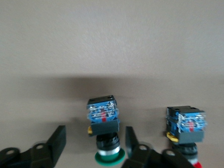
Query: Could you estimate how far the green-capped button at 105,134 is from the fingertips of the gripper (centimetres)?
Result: I'd put it at 1.5 cm.
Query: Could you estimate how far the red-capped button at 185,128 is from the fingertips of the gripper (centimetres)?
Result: I'd put it at 10.7 cm.
